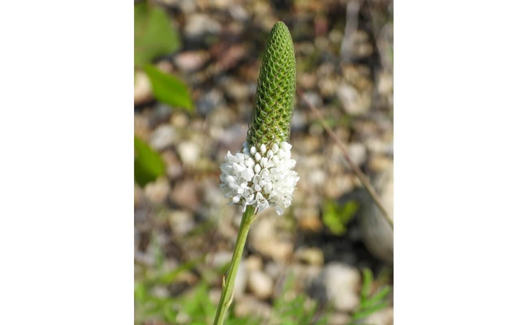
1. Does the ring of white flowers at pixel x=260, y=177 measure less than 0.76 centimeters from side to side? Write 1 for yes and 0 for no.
0
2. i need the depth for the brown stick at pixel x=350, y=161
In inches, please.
Roughly 9.7 inches.
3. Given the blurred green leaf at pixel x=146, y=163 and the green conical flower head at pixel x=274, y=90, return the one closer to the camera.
The green conical flower head is the nearer one.
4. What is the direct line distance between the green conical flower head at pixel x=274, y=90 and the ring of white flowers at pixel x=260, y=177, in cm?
My estimate is 2.1 centimeters.
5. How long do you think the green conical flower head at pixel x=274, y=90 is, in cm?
Best guess, 2.9 centimeters.
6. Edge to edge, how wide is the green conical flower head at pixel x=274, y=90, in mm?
9 millimeters, roughly.
